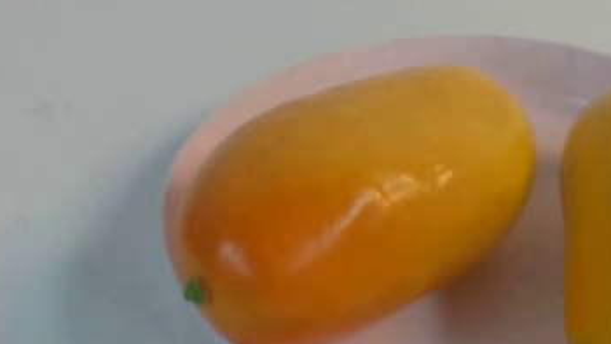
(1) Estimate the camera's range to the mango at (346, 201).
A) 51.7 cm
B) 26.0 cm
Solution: B)
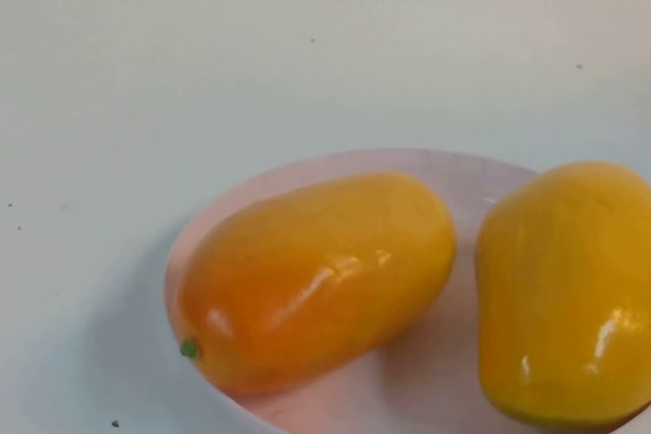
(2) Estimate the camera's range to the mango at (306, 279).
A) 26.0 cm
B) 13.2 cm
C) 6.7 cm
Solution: A)
